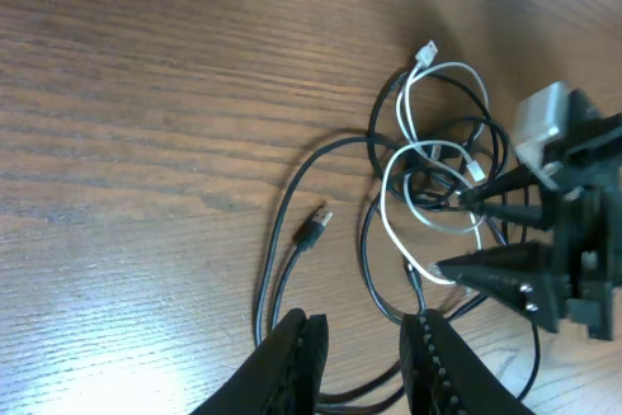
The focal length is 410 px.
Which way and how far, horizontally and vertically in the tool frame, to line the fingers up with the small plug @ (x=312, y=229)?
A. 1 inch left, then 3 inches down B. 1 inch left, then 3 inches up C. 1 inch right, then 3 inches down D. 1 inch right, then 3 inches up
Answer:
A
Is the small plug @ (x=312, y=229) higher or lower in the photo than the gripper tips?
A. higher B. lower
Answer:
A
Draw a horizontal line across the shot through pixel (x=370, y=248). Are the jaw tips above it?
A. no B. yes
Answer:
A
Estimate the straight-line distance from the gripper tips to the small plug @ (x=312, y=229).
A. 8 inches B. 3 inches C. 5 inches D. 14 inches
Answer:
A
